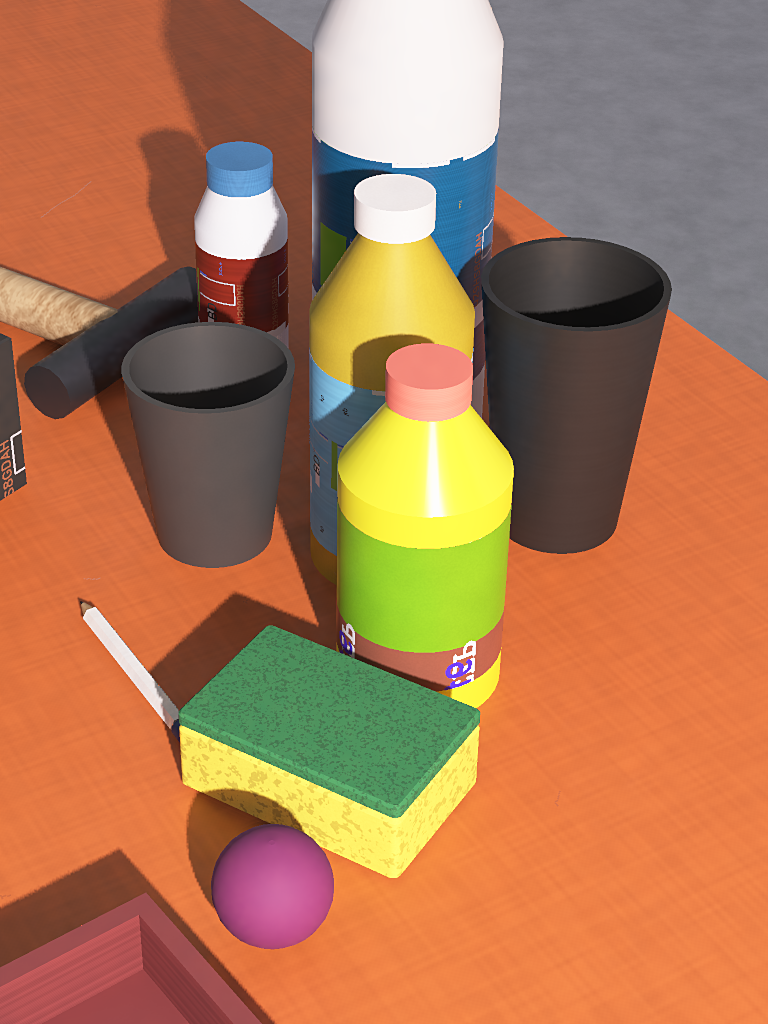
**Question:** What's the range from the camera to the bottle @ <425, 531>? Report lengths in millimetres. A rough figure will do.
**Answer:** 683 mm

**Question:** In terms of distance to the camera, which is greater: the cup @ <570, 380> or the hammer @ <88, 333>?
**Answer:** The hammer

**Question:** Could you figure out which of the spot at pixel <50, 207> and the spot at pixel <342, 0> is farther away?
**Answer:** The spot at pixel <50, 207>

